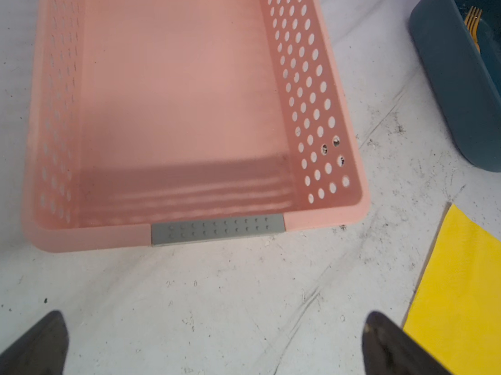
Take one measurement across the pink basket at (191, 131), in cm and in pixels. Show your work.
True size ≈ 21.2 cm
Edge pixels: (33, 70), (336, 70)
Size in pixels = 336 - 33 = 303 px
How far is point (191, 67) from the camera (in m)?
0.308
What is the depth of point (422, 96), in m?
0.366
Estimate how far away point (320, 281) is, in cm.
26.2
